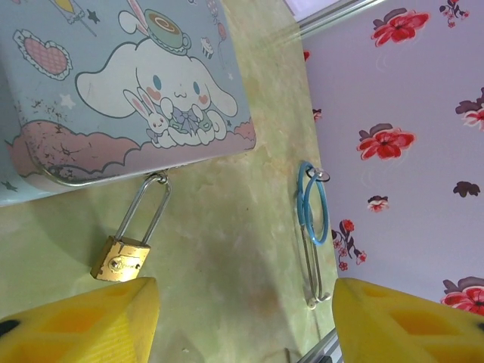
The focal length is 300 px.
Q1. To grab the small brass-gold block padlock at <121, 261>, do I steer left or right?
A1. left

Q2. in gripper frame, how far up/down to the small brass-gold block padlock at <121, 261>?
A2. 0.060 meters down

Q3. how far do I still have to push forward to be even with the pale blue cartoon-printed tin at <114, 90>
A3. about 0.068 meters

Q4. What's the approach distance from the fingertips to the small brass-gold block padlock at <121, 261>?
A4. about 0.065 meters

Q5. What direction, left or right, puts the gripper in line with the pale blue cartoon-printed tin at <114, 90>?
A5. left

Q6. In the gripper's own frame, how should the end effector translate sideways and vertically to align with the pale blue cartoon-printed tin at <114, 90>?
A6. 0.060 meters left and 0.043 meters up

